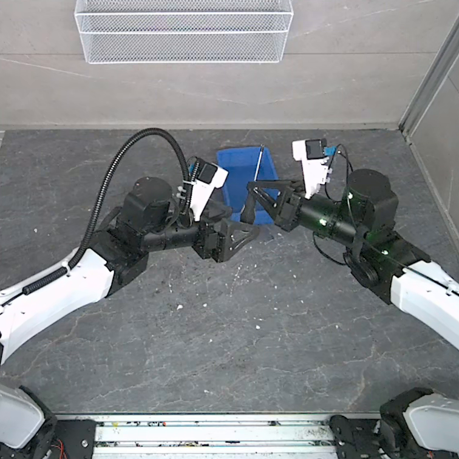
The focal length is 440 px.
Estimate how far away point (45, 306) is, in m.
0.504
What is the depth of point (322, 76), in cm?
115.5
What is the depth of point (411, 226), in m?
1.038
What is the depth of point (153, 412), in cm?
78.7
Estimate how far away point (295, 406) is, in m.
0.795
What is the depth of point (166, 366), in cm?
83.8
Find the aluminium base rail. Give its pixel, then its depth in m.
(99, 458), 0.738 m
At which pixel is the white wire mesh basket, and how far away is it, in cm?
(248, 25), 90.5 cm
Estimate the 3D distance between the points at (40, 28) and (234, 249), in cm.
69.8
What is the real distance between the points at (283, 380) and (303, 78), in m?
0.721
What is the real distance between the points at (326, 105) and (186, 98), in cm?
38.7
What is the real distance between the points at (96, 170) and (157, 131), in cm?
56.5
